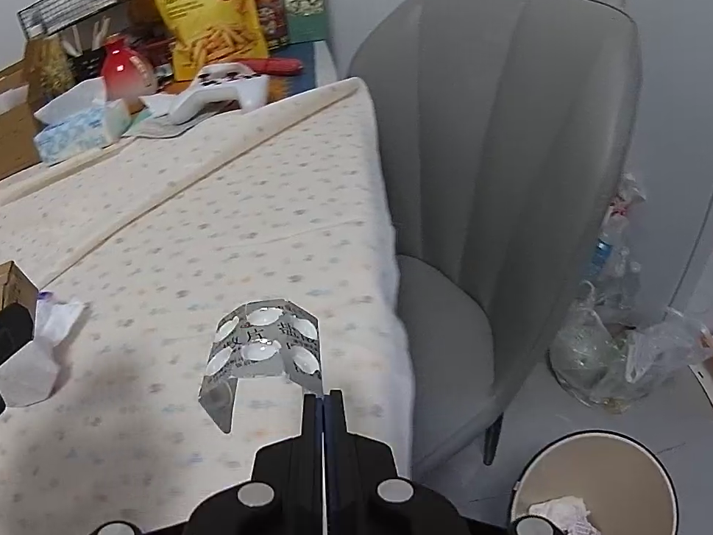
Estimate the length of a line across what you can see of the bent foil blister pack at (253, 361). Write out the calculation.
Real span ≈ 4.0 cm
Opposite edges: (201, 383), (318, 334)
Span in pixels = √((318 − 201)² + (383 − 334)²) = 127 px
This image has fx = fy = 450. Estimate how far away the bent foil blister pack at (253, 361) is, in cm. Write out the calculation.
Distance = focal length × real span / span in pixels = 450 × 4.0 / 127 = 14.2 cm
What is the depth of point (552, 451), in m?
0.505
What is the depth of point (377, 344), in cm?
28.0
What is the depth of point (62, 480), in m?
0.232
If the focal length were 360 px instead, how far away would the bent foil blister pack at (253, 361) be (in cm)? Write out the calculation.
Distance = focal length × real span / span in pixels = 360 × 4.0 / 127 = 11.3 cm
